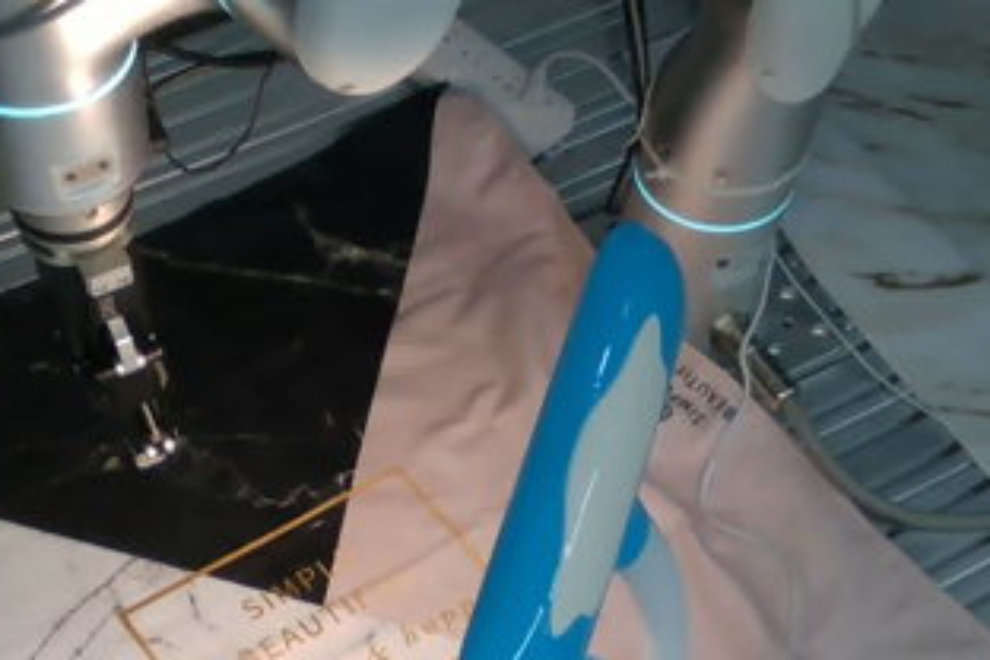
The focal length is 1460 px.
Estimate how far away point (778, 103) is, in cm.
99.8
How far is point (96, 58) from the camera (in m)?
0.70
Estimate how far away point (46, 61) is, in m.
0.68
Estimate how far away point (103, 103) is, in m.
0.72
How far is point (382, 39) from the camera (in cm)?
65.9
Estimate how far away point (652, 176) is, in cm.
110.3
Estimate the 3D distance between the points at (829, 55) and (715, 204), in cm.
14.1
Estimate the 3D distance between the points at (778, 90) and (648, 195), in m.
0.15
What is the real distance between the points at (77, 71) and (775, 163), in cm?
56.4
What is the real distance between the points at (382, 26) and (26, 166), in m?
0.20
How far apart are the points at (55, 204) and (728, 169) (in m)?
0.52
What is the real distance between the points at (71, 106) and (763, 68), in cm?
48.9
